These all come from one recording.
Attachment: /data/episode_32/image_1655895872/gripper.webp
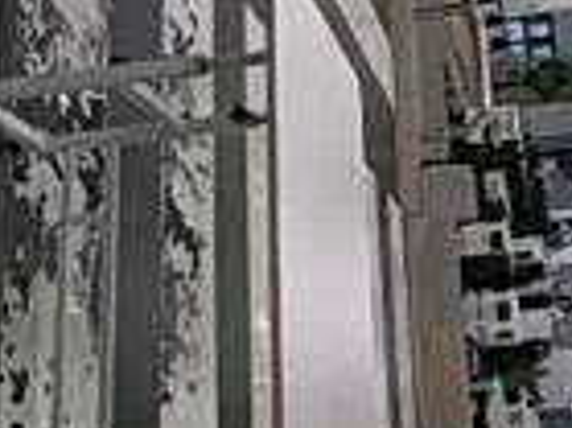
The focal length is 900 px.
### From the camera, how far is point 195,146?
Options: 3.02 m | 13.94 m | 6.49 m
3.02 m

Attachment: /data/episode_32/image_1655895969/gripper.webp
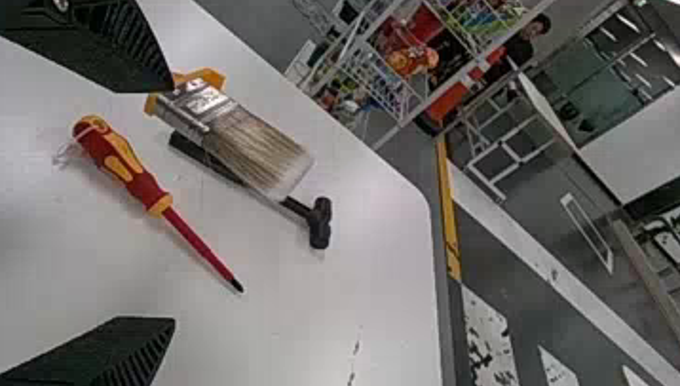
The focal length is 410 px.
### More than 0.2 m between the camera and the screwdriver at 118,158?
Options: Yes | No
Yes

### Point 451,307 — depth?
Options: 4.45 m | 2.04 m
2.04 m

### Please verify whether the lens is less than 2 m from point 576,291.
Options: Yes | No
No

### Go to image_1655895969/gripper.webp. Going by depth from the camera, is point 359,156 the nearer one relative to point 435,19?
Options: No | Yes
Yes

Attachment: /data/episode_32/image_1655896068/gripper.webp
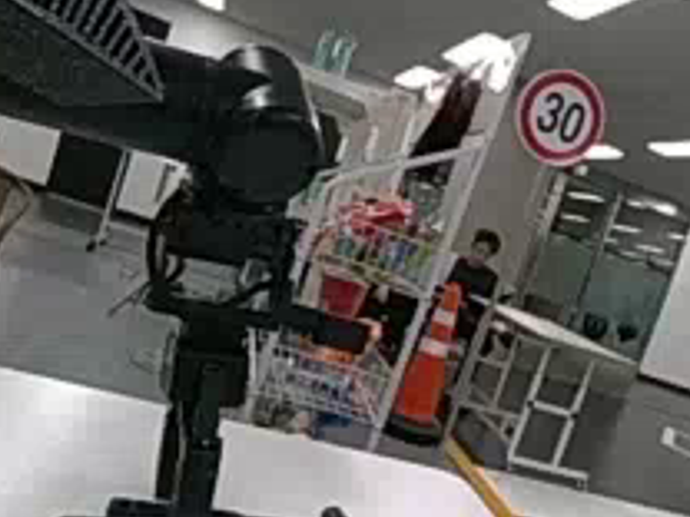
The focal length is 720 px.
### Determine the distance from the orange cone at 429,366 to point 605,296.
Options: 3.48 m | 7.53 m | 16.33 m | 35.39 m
3.48 m

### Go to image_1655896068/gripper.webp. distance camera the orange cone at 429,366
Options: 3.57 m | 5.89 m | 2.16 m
3.57 m

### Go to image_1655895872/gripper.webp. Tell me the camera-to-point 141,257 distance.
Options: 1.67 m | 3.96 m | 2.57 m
2.57 m

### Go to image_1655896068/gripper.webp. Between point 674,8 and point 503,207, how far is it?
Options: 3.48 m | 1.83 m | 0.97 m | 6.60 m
1.83 m

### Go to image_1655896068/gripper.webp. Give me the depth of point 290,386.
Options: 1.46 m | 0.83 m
1.46 m

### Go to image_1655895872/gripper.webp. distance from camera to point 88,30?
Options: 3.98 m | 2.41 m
2.41 m

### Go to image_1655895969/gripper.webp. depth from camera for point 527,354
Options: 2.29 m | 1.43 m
2.29 m

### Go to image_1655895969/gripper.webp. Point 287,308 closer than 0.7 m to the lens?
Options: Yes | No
Yes

